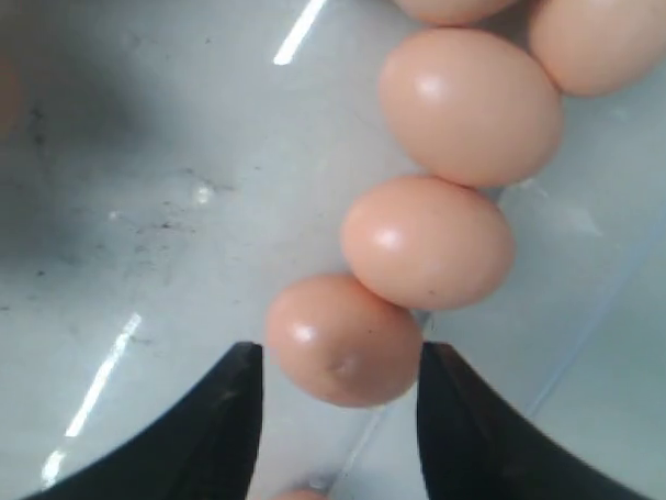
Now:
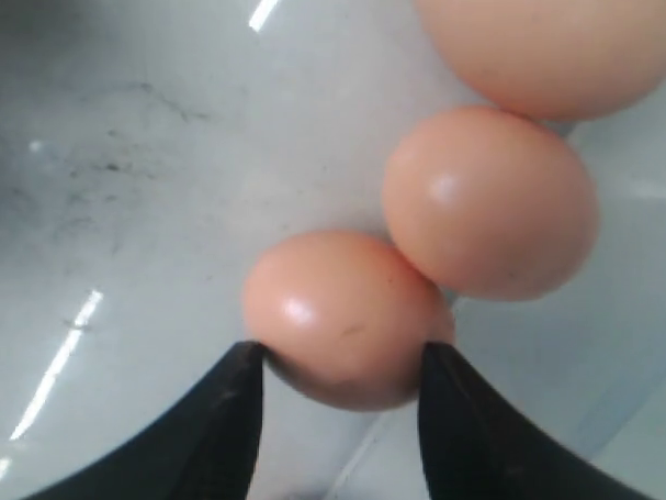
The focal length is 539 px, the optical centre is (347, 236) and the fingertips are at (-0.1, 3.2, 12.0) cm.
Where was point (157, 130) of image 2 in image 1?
[197, 199]
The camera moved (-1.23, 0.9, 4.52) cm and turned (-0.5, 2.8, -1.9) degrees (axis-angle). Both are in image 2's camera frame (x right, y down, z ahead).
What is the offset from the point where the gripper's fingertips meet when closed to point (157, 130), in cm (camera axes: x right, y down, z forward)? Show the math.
Same point in image 1: (197, 199)
Lens distortion: small
Corrected for the turn = (197, 199) rotated by (0.5, -2.8, 1.9) degrees = (170, 188)
Shift in y = 188 - 130 = 58 px
Pixels from centre = 188 - 236 = -48 px
Depth = (focal length * move down - pixels from centre * move ahead) / shift = (539 * 0.9 - (-48) * 4.52) / 58 = (485.1 - (-216.96)) / 58 = 702.06 / 58 = 12.1 cm
Right of the camera = (x - centre x) * depth / focal length = (157 - 347) * 12.1 / 539 = -4.3 cm
Down from the camera = (y - centre y) * depth / focal length = (130 - 236) * 12.1 / 539 = -2.4 cm
Offset = (right, down, depth) - fingertips = (-4.3, -2.4, 12.1) - (-0.1, 3.2, 12.0) = (-4.2, -5.6, 0.1) cm
Between the fingers? no
